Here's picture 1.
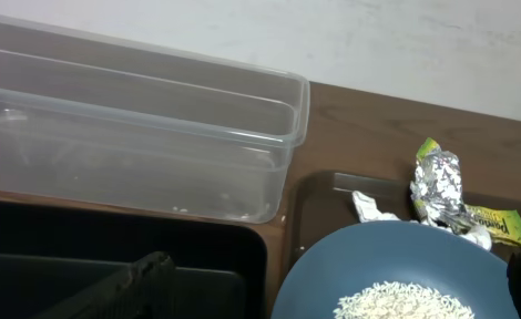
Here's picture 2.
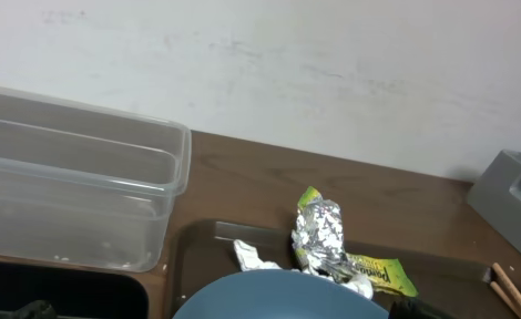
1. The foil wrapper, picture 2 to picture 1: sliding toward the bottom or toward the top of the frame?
Toward the top
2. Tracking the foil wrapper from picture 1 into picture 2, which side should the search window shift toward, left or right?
Left
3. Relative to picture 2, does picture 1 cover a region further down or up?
Down
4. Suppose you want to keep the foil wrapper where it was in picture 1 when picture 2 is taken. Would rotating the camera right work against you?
Yes
